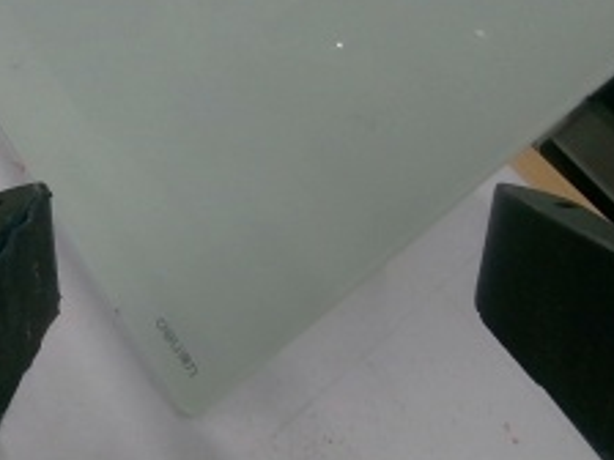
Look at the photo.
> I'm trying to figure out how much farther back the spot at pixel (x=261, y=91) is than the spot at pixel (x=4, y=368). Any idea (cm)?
Roughly 10.1 centimeters.
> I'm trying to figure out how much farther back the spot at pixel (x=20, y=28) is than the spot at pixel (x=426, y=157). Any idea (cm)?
Roughly 5.3 centimeters.
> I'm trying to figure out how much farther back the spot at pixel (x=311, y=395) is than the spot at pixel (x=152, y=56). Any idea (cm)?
Roughly 3.5 centimeters.
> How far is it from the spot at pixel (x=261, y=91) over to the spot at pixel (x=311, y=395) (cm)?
Roughly 11.5 centimeters.
